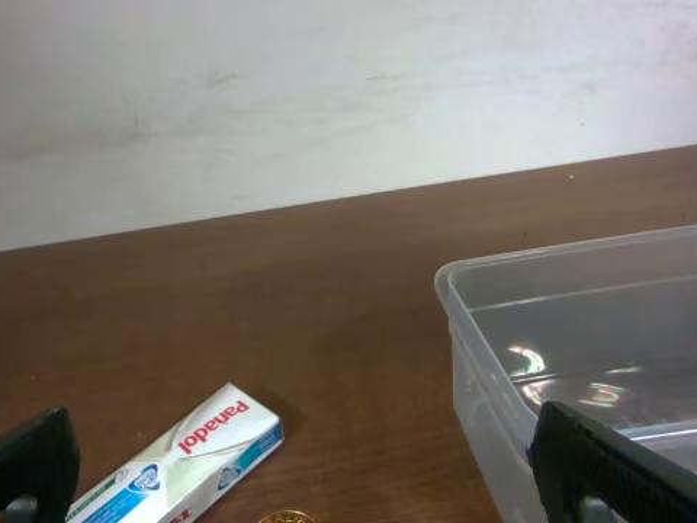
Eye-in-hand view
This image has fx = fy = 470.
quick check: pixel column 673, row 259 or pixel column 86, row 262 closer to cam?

pixel column 673, row 259

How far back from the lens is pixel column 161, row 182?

roughly 576 millimeters

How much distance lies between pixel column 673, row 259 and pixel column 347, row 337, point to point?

roughly 221 millimeters

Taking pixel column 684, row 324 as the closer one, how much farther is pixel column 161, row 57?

roughly 195 millimeters

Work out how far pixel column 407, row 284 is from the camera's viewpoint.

roughly 441 millimeters

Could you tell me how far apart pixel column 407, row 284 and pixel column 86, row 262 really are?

roughly 375 millimeters

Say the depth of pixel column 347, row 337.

roughly 381 millimeters

